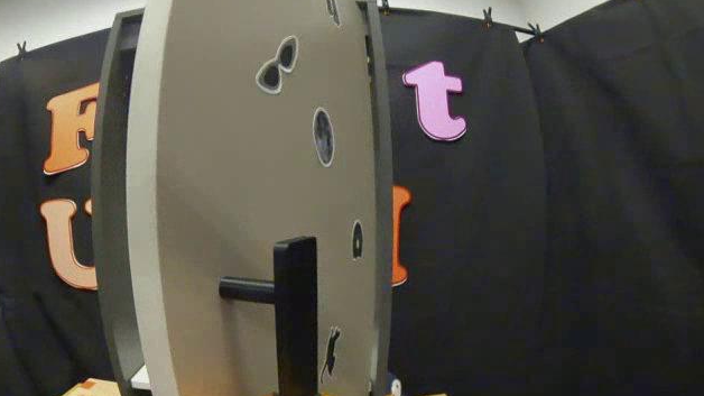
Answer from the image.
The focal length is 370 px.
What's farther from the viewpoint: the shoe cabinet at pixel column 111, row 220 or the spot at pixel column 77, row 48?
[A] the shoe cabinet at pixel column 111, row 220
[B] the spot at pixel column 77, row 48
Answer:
[B] the spot at pixel column 77, row 48
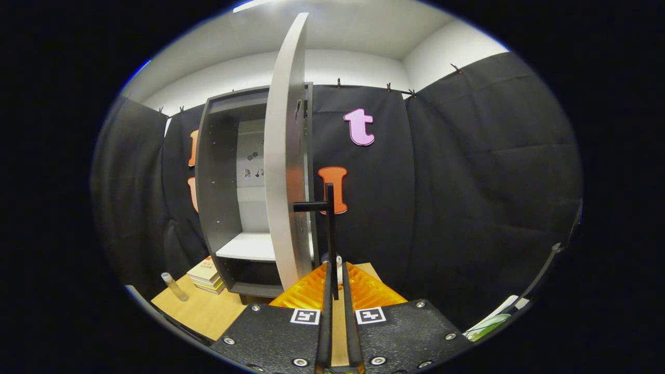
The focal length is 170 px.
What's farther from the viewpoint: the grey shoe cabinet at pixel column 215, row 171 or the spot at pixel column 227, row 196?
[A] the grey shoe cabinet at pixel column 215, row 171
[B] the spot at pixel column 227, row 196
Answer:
[B] the spot at pixel column 227, row 196
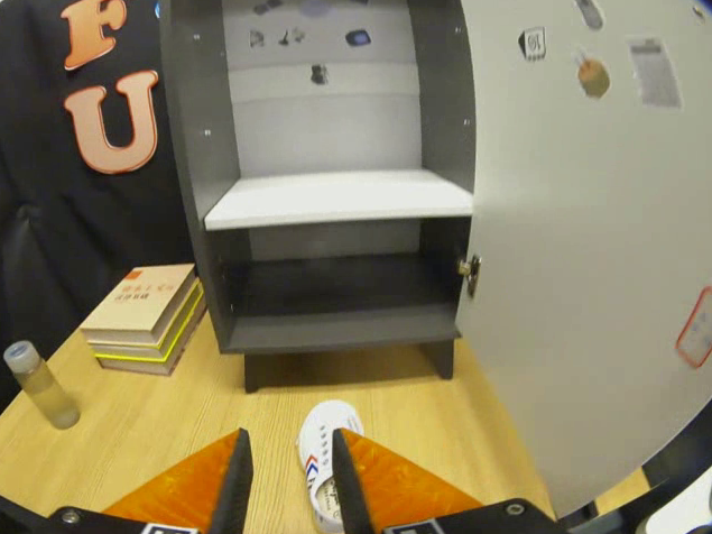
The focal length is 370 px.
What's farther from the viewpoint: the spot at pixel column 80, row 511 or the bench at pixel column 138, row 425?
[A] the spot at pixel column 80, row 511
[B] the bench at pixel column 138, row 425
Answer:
[B] the bench at pixel column 138, row 425
